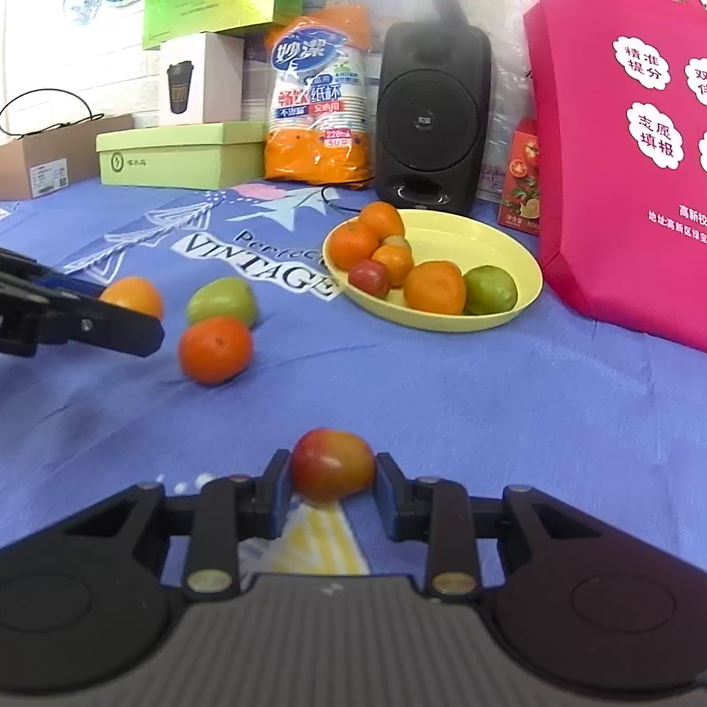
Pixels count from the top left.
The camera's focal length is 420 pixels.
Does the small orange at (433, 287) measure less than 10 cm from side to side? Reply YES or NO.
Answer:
YES
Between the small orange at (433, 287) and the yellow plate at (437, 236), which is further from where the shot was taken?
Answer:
The yellow plate, by depth.
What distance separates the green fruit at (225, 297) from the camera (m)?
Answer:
Roughly 0.257 m from the viewpoint.
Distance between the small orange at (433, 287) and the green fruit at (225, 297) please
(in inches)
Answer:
About 5.4 in, straight-line.
